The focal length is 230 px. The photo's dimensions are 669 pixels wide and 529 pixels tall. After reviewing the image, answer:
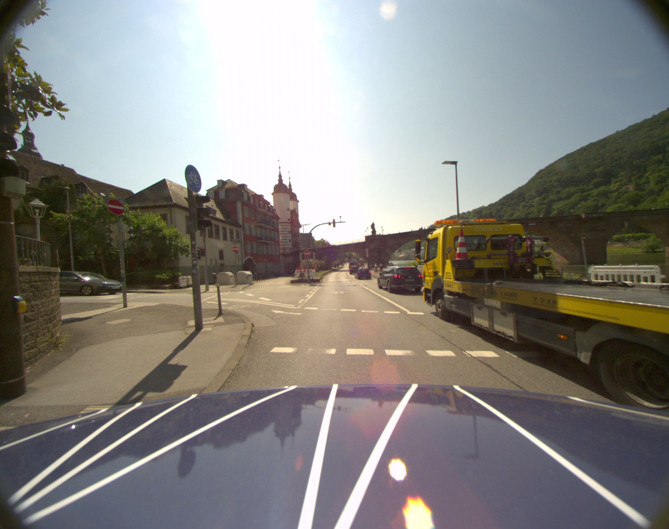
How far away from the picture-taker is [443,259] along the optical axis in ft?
19.5

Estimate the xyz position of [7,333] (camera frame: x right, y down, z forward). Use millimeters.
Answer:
(-3692, 744, 2641)

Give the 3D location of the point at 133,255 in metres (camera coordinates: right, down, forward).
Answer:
(-19.06, -1.11, 22.11)

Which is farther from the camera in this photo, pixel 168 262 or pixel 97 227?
pixel 168 262

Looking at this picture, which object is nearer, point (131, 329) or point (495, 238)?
point (495, 238)

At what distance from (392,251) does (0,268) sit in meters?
67.7

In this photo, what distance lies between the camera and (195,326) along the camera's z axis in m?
6.33

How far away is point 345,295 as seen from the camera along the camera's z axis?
13.5m

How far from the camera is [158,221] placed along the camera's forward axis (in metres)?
23.0

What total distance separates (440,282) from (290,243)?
65713 mm

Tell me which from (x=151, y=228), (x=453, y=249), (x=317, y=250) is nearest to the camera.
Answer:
(x=453, y=249)

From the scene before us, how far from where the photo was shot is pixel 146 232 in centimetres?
2195

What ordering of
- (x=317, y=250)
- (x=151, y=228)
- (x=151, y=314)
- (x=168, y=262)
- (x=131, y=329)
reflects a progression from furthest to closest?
(x=317, y=250), (x=168, y=262), (x=151, y=228), (x=151, y=314), (x=131, y=329)

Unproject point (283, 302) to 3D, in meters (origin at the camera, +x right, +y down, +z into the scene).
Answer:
(-2.53, 1.68, 11.32)

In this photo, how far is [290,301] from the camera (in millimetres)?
11638

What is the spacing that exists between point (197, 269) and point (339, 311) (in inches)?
1163

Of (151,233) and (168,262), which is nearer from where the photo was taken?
(151,233)

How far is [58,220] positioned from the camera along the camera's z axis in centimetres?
1994

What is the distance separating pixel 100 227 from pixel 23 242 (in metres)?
17.4

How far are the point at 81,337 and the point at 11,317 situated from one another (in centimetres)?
397

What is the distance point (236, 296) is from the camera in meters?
14.2

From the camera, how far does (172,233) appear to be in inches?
927

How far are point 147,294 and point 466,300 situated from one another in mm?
19631
